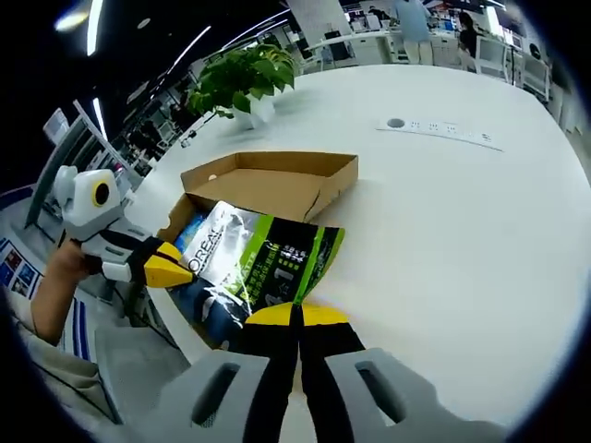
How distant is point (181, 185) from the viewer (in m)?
0.640

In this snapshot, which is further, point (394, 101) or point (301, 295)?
point (394, 101)

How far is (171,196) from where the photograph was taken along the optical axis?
0.631 metres

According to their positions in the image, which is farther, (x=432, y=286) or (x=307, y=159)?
(x=307, y=159)

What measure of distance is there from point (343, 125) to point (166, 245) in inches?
16.81

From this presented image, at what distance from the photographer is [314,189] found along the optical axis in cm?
27.7

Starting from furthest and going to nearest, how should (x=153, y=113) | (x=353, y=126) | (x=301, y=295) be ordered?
(x=153, y=113) > (x=353, y=126) > (x=301, y=295)

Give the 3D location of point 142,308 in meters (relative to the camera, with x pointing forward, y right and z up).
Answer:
(1.296, -1.498, -0.883)

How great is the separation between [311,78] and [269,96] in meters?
0.354

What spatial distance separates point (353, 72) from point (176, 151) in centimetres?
113.0

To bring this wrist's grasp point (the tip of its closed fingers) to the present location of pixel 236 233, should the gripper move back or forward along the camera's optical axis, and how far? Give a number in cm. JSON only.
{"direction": "forward", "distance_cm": 4.4}

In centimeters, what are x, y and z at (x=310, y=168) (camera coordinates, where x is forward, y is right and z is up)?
(33.0, 2.4, 8.6)

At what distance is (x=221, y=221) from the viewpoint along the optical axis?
7.22 inches

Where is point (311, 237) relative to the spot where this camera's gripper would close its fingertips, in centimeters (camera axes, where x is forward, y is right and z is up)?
(1.0, -0.1, 4.1)

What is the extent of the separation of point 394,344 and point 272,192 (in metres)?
0.256

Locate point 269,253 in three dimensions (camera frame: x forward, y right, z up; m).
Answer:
(0.150, -0.021, -0.028)

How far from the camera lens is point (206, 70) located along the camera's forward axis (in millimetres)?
409

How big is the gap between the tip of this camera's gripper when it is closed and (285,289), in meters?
0.020

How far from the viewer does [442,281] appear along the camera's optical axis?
16.9cm

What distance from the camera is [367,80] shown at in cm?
54.0

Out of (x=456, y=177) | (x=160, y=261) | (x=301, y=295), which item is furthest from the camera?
(x=456, y=177)

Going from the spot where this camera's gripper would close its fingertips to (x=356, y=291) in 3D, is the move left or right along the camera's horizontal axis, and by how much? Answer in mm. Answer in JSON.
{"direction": "right", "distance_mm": 60}

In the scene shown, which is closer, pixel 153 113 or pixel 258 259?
pixel 258 259

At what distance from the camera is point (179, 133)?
3935 millimetres

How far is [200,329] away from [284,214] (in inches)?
5.72

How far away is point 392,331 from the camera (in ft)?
0.546

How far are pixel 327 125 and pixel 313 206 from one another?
341mm
